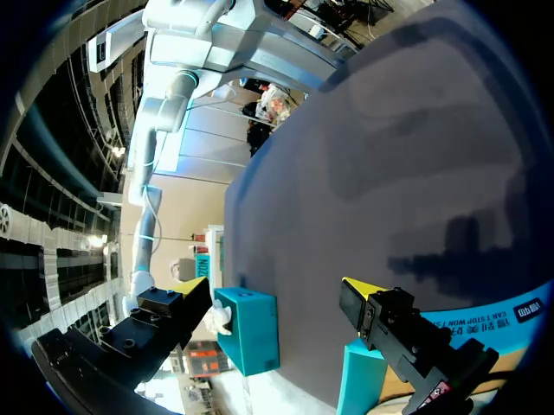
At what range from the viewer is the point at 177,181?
6.994 ft

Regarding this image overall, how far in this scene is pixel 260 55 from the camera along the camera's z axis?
22.15 inches

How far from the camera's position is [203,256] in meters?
1.801

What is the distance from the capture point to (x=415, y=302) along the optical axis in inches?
8.38

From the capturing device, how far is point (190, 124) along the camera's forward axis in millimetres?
2353

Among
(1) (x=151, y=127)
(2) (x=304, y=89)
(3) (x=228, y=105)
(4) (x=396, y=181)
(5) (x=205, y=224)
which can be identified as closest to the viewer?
(4) (x=396, y=181)

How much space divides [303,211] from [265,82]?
2485 millimetres

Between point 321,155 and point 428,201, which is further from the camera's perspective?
point 321,155

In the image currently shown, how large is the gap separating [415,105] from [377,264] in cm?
32.2

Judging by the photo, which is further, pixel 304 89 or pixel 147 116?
pixel 304 89

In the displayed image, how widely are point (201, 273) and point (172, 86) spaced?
173.7 cm

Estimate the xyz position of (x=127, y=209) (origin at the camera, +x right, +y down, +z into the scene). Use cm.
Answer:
(-187.3, -2.6, 176.0)

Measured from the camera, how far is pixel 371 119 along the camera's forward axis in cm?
32.5

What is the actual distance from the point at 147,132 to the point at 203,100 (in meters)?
2.765

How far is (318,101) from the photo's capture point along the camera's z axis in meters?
0.489

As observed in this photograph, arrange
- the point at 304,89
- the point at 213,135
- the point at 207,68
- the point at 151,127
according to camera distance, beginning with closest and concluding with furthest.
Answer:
the point at 151,127, the point at 207,68, the point at 304,89, the point at 213,135

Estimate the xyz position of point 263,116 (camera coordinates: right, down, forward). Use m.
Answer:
(-0.182, -1.429, 2.474)

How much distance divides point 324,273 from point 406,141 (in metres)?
0.344

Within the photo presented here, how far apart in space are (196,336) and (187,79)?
3020mm

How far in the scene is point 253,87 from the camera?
2.359 m

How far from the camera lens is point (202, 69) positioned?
1.805ft

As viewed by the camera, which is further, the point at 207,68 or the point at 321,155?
the point at 207,68

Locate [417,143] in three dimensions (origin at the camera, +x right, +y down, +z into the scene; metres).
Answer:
(0.253, -0.121, 0.237)
